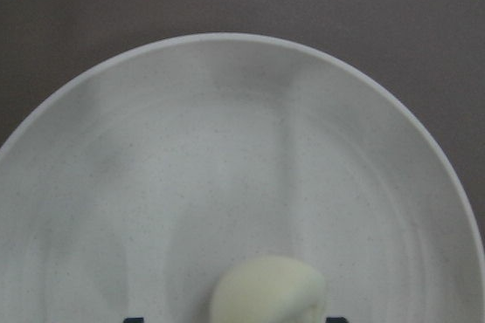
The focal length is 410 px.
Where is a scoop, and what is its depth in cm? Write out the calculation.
Location: (268, 288)
Endpoints: (215, 289), (325, 289)
Apparent span = 325 - 215 = 110 px
Actual span: about 4.6 cm
Distance from the camera = focal length * actual span / apparent span = 410 * 4.6 / 110 = 17.1 cm
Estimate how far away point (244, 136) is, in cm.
17.4
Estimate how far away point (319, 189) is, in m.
0.175
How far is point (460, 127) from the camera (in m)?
0.190
